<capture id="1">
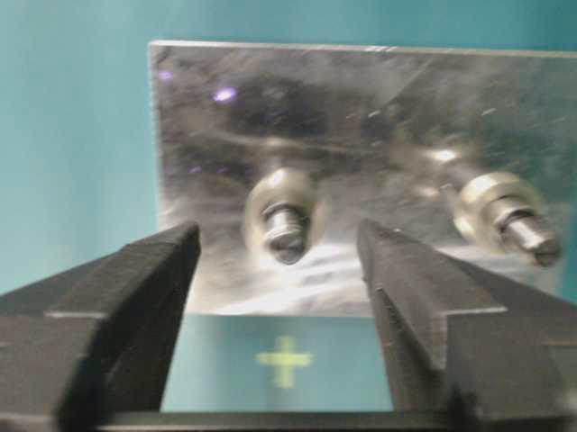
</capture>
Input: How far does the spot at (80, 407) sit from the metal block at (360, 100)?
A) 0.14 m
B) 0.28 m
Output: A)
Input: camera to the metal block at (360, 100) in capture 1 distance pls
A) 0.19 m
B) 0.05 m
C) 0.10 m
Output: A)
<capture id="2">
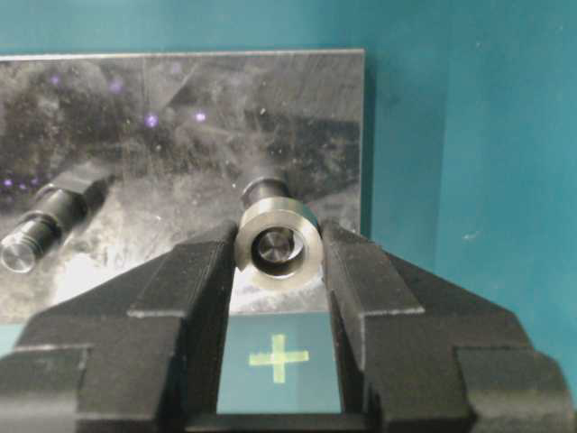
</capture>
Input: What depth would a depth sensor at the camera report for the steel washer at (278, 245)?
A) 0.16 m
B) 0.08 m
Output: A)
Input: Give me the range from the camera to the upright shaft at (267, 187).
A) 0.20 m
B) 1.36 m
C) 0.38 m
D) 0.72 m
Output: A)
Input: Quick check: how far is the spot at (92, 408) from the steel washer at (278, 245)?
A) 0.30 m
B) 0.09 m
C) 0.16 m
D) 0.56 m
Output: B)
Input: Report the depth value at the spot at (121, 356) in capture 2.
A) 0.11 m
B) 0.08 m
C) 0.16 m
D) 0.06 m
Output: B)
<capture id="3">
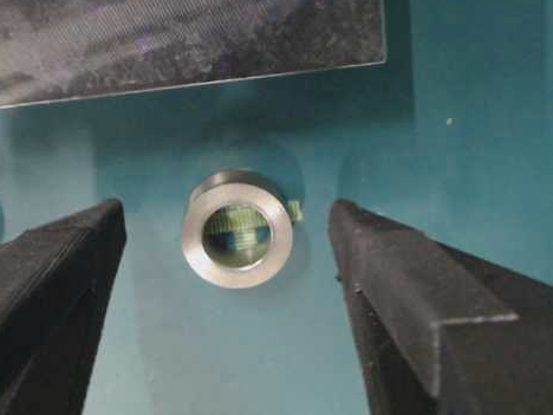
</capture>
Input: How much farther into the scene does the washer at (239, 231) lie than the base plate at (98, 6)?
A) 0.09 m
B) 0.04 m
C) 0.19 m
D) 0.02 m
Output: B)
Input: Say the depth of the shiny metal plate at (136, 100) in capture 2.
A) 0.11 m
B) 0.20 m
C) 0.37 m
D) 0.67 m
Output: B)
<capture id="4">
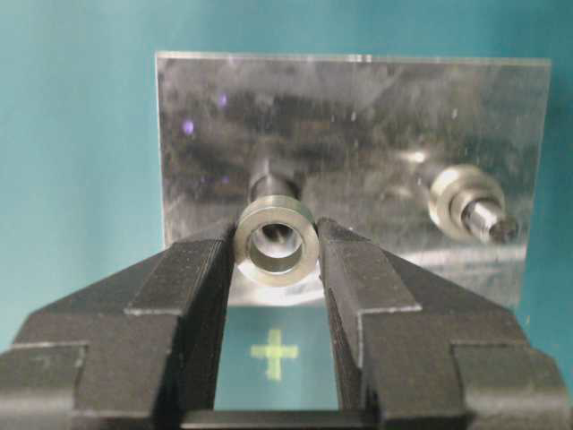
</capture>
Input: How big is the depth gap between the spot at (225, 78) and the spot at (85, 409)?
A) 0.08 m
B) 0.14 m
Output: B)
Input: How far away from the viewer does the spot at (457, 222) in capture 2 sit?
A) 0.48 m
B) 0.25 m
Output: B)
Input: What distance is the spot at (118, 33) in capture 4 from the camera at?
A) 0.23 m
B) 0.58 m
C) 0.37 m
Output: A)
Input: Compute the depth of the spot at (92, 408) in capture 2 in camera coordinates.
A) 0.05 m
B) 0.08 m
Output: B)
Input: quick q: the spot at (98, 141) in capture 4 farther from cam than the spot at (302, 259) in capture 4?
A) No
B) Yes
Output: B)
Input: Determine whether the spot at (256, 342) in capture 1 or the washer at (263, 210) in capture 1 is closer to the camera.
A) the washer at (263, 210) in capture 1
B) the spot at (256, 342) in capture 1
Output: A)
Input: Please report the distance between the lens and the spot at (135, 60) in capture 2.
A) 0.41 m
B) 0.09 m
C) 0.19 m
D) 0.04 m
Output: C)
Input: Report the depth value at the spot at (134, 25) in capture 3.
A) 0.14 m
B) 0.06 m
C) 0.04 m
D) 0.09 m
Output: A)
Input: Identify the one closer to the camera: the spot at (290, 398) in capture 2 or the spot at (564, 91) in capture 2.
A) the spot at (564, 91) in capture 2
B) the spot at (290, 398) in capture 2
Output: A)
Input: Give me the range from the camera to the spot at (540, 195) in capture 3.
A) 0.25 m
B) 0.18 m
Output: B)
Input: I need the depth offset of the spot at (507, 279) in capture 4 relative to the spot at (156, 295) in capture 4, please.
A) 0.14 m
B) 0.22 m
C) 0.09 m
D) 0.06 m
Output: A)
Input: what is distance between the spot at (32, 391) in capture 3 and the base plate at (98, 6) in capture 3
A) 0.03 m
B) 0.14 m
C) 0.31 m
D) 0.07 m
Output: D)
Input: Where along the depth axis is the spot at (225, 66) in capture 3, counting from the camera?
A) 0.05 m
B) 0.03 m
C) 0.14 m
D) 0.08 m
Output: C)
